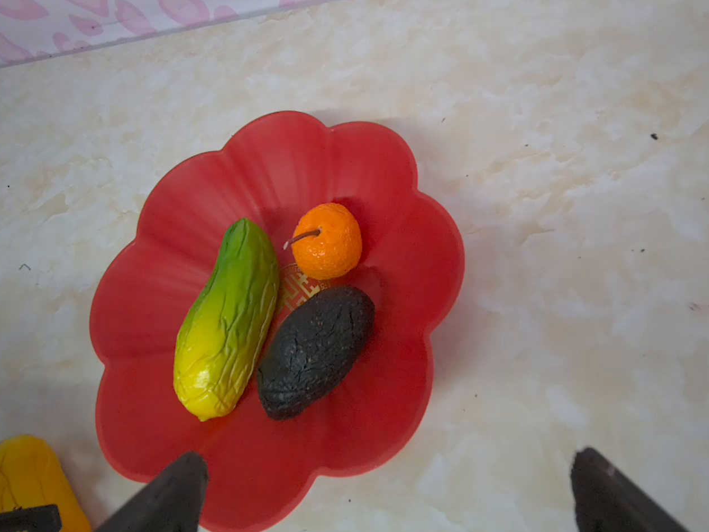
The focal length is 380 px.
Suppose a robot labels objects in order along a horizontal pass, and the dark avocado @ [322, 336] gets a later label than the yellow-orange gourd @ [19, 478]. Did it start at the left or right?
left
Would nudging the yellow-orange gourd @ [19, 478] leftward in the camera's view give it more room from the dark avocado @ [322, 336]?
yes
